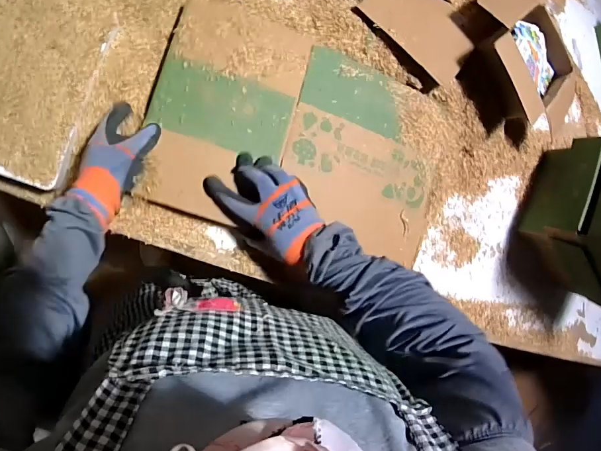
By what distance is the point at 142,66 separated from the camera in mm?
465

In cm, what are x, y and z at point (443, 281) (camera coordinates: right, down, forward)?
(25.2, 9.7, 66.7)

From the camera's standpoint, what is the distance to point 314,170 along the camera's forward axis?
0.54 m

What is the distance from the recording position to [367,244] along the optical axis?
0.57 meters

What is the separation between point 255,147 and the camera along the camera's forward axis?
20.02 inches

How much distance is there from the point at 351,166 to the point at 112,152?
32.4 cm

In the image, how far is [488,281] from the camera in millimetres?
709

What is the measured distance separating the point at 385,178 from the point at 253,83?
230mm

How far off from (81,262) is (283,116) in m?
0.31

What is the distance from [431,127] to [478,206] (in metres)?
0.19

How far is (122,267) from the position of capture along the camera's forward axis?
1.09 m

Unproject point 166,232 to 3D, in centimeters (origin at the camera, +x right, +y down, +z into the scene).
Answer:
(-17.3, 1.0, 50.5)

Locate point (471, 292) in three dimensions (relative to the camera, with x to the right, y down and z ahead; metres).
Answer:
(0.325, 0.123, 0.698)

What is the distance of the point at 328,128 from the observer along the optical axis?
544 millimetres

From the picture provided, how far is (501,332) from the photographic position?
0.72m

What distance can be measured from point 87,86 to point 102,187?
0.522ft

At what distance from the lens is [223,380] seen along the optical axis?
0.23 m

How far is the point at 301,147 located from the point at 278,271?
0.555ft
